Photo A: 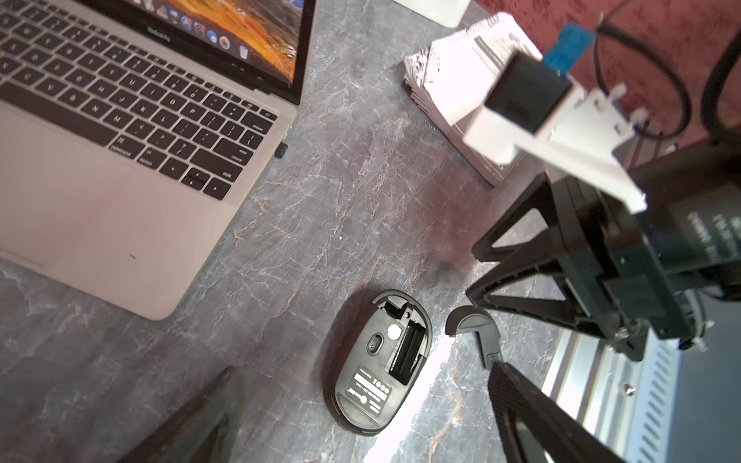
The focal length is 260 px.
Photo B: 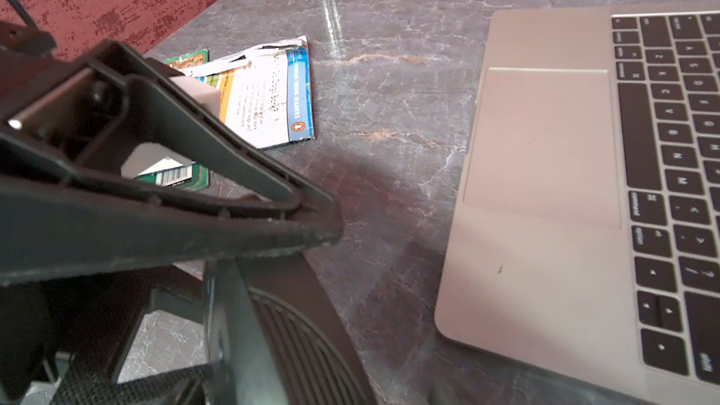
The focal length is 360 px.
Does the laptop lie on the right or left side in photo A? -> Left.
